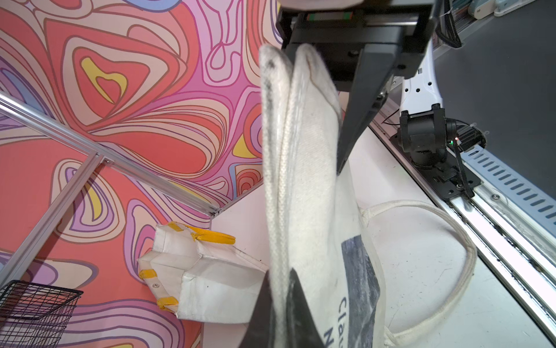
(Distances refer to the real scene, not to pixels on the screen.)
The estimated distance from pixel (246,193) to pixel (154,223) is 35.4 cm.
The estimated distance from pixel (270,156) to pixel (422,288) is 43.2 cm.
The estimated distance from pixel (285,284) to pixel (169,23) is 58.8 cm.
